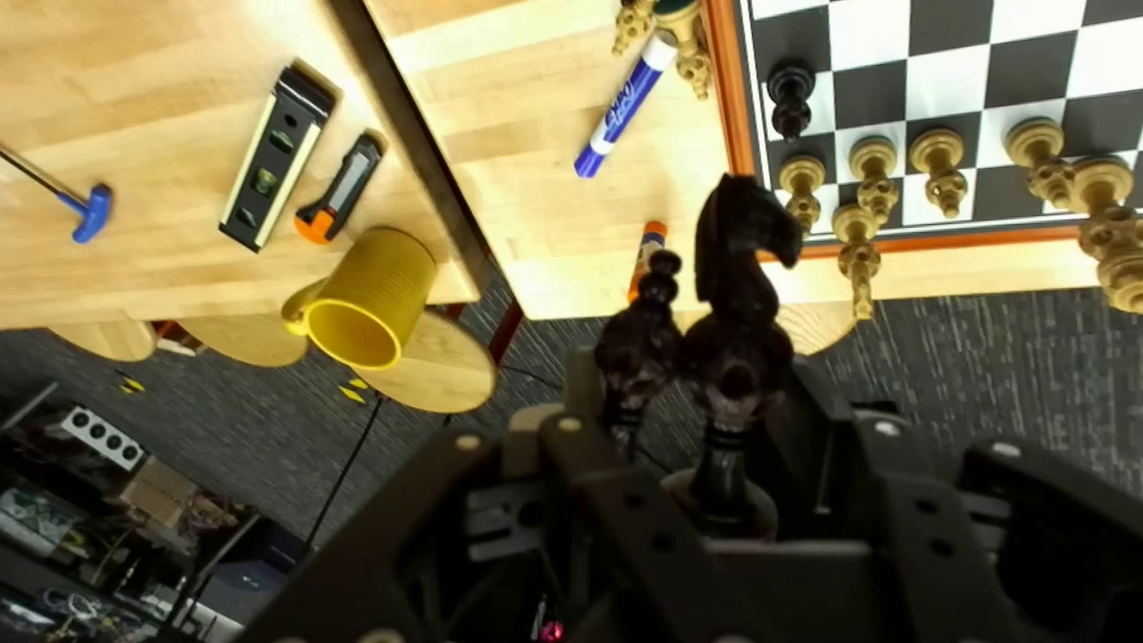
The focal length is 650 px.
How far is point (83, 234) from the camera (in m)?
0.655
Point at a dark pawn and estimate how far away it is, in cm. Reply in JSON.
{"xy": [791, 77], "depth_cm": 38.0}
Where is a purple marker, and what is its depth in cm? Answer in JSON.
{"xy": [661, 50], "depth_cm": 40.0}
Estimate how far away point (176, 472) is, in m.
3.287
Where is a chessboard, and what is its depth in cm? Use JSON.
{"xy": [966, 65], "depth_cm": 36.5}
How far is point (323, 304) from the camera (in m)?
0.544
